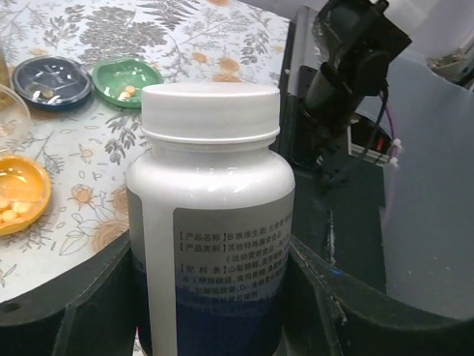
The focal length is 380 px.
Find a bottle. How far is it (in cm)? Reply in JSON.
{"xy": [209, 193], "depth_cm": 9.2}
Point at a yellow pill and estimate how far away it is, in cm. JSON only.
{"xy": [8, 216], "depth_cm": 28.5}
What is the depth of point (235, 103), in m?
0.09
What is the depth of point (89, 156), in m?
0.35
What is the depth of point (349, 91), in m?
0.39
